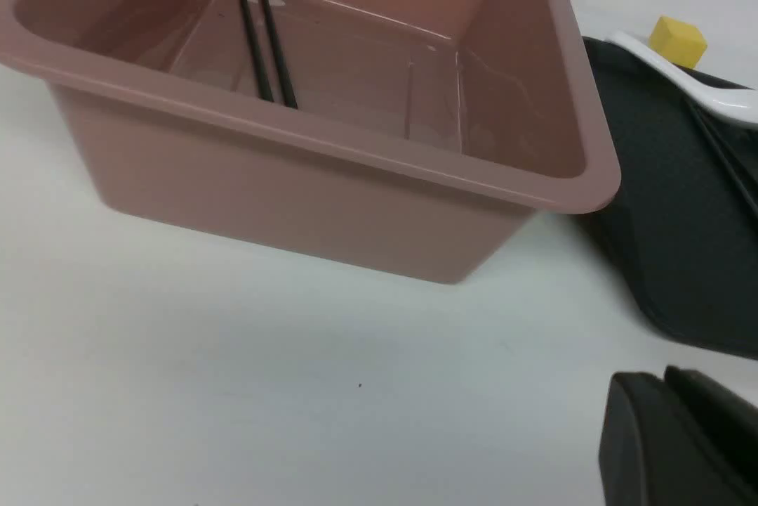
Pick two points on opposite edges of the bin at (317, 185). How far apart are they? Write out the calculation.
True size ≈ 19.6 cm
Edges: (75, 141), (610, 141)
Size in the image = 610 - 75 = 535 px
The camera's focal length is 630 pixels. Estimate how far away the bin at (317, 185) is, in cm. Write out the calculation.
Distance from the camera = focal length · true size / size in the image = 630 · 19.6 / 535 = 23.1 cm
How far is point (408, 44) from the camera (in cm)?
44.4
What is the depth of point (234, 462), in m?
0.211
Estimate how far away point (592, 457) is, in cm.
25.7
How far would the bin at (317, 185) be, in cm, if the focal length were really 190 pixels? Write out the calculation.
Distance from the camera = focal length · true size / size in the image = 190 · 19.6 / 535 = 7.0 cm
